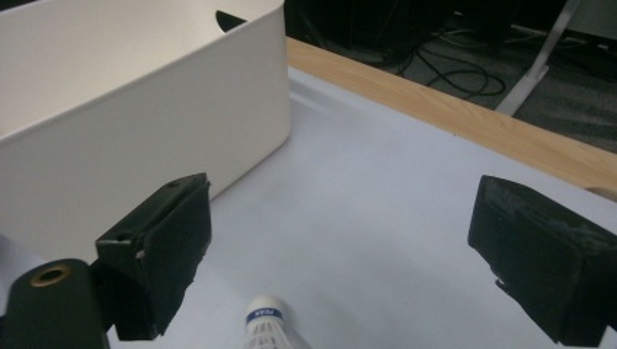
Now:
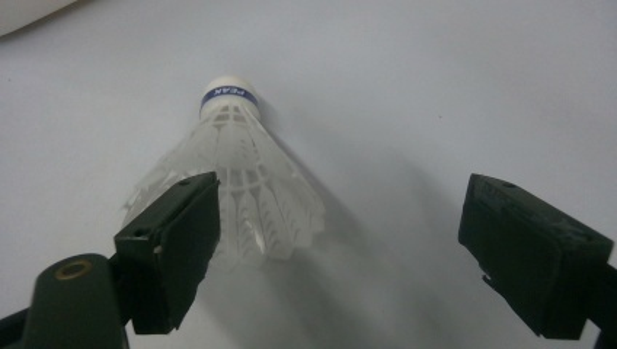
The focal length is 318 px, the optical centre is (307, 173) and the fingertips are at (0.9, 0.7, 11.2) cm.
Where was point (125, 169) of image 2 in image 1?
out of view
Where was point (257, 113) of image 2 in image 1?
[282, 323]
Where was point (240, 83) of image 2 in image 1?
[270, 302]
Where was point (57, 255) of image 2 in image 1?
out of view
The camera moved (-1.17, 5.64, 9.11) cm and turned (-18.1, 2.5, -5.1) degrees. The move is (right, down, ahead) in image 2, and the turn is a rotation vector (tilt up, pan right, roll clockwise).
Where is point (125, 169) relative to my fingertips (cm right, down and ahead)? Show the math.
In image 1: out of view, so can't triangulate
Estimated depth ≈ 14.4 cm
Right of the camera = (x - centre x) · depth / focal length = (125 - 307) · 14.4 / 318 = -8.2 cm
Down from the camera = (y - centre y) · depth / focal length = (169 - 173) · 14.4 / 318 = -0.2 cm
From the fingertips = (right, down, depth) - fingertips = (-8.2, -0.2, 14.4) - (0.9, 0.7, 11.2) = (-9.1, -0.9, 3.2) cm
Between the fingers? no
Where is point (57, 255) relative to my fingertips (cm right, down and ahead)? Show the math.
In image 1: out of view, so can't triangulate
Estimated depth ≈ 12.7 cm
Right of the camera = (x - centre x) · depth / focal length = (57 - 307) · 12.7 / 318 = -10.0 cm
Down from the camera = (y - centre y) · depth / focal length = (255 - 173) · 12.7 / 318 = 3.3 cm
From the fingertips = (right, down, depth) - fingertips = (-10.0, 3.3, 12.7) - (0.9, 0.7, 11.2) = (-10.9, 2.6, 1.5) cm
Between the fingers? no
